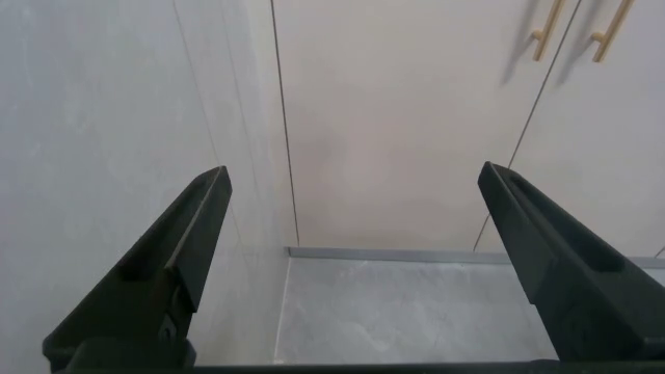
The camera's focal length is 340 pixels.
Prompt: What is the distance between the camera and point (x=104, y=147)?
Response: about 18.2 cm

Prompt: depth check: point (x=615, y=80) vs point (x=607, y=149), which is farther
Response: point (x=607, y=149)

Prompt: What's the z-distance of point (x=372, y=220) from the camera?
Response: about 73.2 cm

Prompt: How long would a straight line from point (x=482, y=234) to point (x=433, y=69) be?
Response: about 41.1 cm

Prompt: Which one is more in the foreground, point (x=433, y=69) or point (x=482, y=234)?
Response: point (x=433, y=69)

Prompt: How far is point (x=609, y=189) from me, looking through this camera?
Response: about 65.0 cm

Prompt: Let me check the distance from point (x=607, y=149) to point (x=372, y=220).
Response: about 44.7 cm

